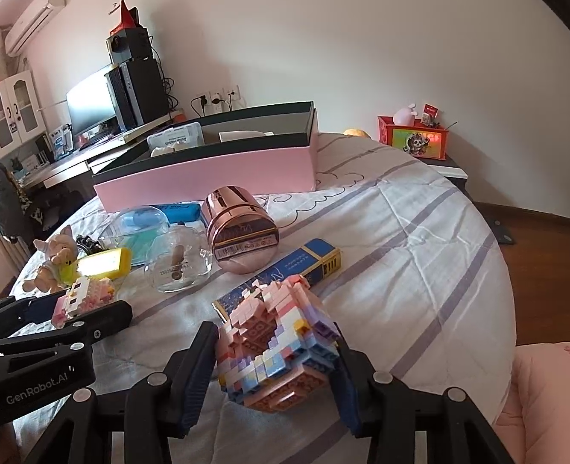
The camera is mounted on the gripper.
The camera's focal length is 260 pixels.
- depth at pixel (x=69, y=131) (inches): 57.9
- farther from viewpoint pixel (x=219, y=445) vs pixel (x=324, y=85): pixel (x=324, y=85)
- pixel (x=165, y=193) range from camera (inches): 10.9
- pixel (x=143, y=353) range from camera (inches): 4.8
- distance from pixel (x=69, y=131) to pixel (x=158, y=395) (inches): 92.8
